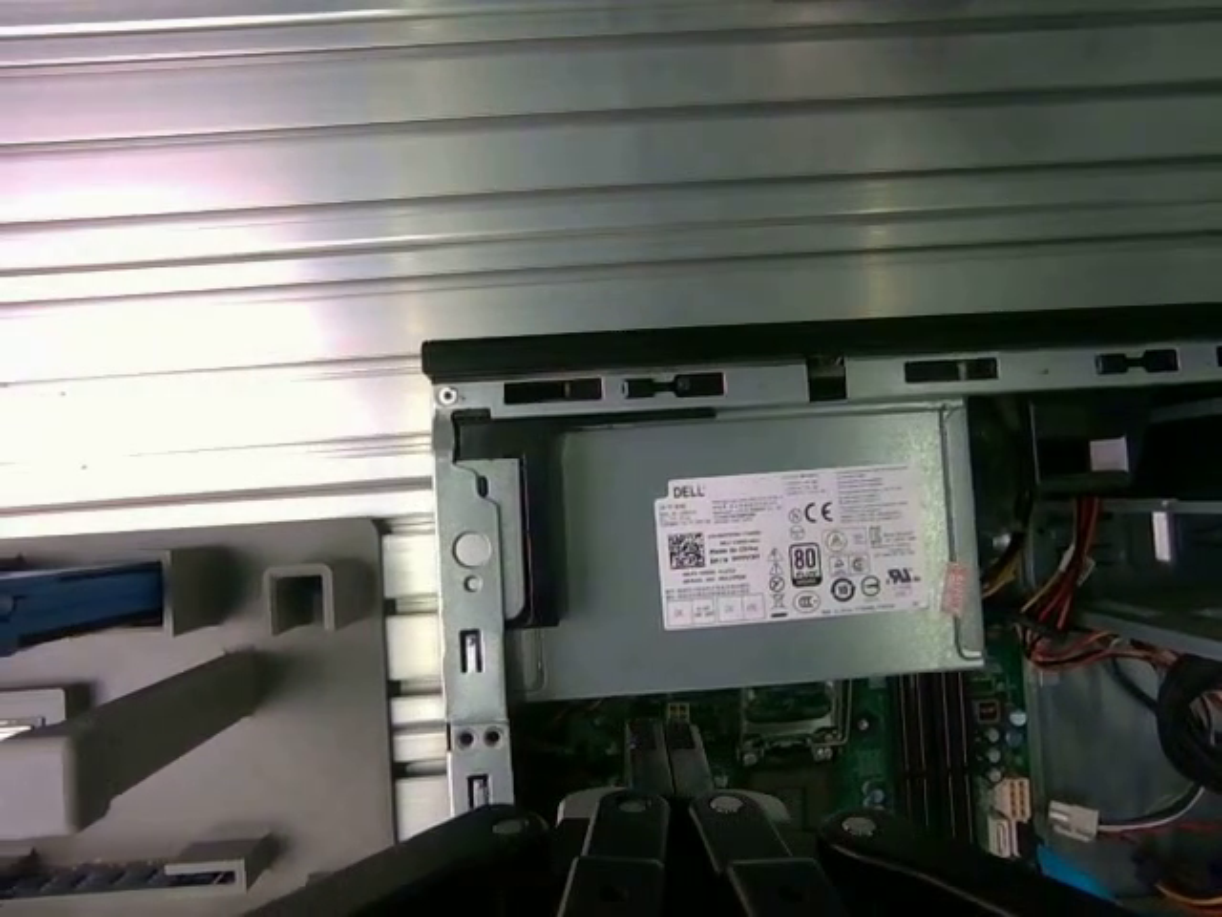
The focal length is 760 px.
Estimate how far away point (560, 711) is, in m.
0.348
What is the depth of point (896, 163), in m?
0.387
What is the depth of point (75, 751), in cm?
22.4
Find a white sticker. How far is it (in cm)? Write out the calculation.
Position in the image: (791, 545)
Opposite edges: (660, 556), (920, 534)
Span in the image = sqrt((920 - 660)^2 + (556 - 534)^2) = 261 px
True span ≈ 7.6 cm
Distance = focal length * true span / span in the image = 760 * 7.6 / 261 = 22.1 cm
